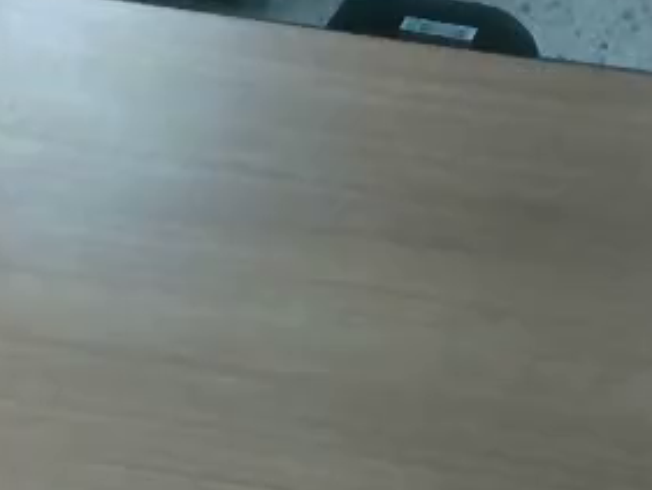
1. Tell me the distance from the camera to the spot at pixel (103, 154). A rough figure will do.
560 mm
2. If I'm looking through this camera, how far away is the spot at pixel (437, 49)? A rough figure will do.
557 mm
3. Need depth of the spot at pixel (107, 300) from the camera. A rough figure will do.
564 mm
4. depth of the spot at pixel (35, 154)
A rough figure will do.
561 mm
5. Let me know the depth of the spot at pixel (172, 135). A rough figure will do.
559 mm
6. Please estimate how far the spot at pixel (437, 49) lies from the spot at pixel (103, 154). A rough figure will do.
136 mm
7. depth of the spot at pixel (117, 107)
A rough figure will do.
559 mm
8. Taking 300 mm as the threshold, is the spot at pixel (12, 337) beyond it from the camera? (Y/N)
Y
